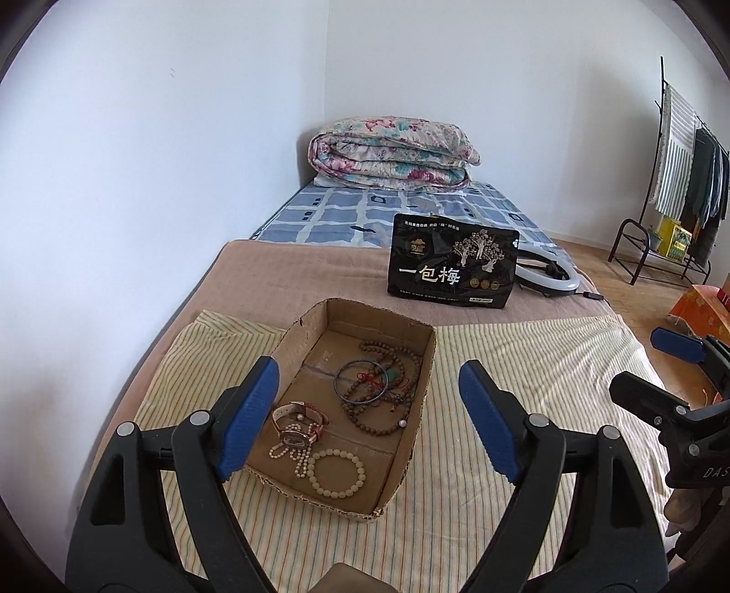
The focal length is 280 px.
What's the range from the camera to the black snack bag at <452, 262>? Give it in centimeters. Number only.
49.2
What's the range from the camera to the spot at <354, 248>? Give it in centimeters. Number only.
66.7
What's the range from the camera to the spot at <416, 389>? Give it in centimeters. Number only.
34.1
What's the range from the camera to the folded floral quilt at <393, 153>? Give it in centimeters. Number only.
110.5
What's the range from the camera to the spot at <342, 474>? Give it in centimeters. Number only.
24.8
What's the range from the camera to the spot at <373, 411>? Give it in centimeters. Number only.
32.0
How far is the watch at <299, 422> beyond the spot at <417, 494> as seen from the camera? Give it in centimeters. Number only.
6.2
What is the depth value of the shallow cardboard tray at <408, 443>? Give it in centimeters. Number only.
24.8
